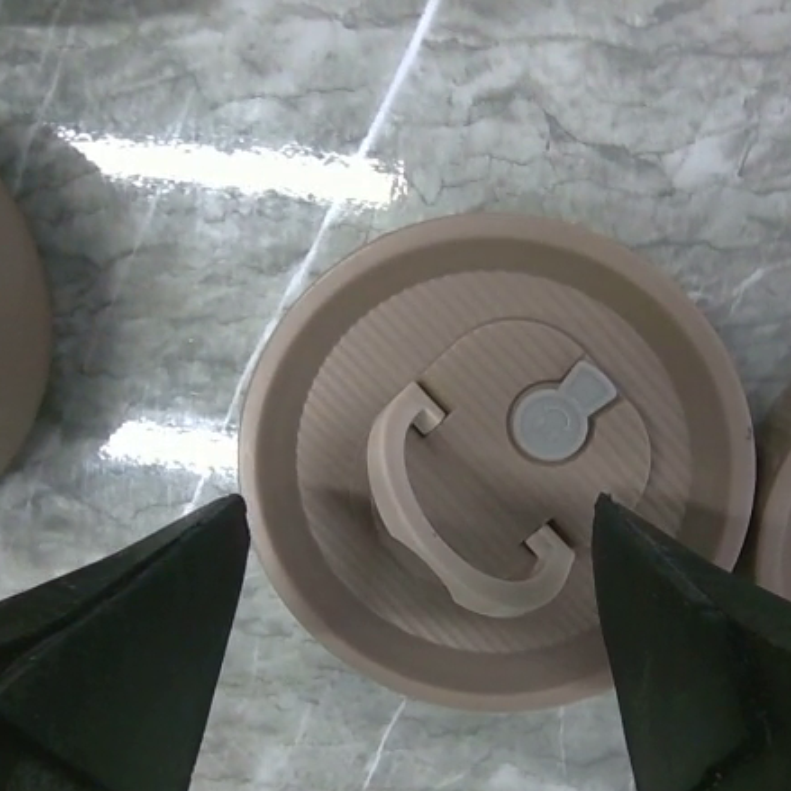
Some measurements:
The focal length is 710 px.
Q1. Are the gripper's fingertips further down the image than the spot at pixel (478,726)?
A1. no

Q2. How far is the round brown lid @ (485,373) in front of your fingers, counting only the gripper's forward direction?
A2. 1.1 in

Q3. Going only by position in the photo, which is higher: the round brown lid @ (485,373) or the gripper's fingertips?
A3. the round brown lid @ (485,373)

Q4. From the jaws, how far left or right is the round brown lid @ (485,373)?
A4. 0.6 in right

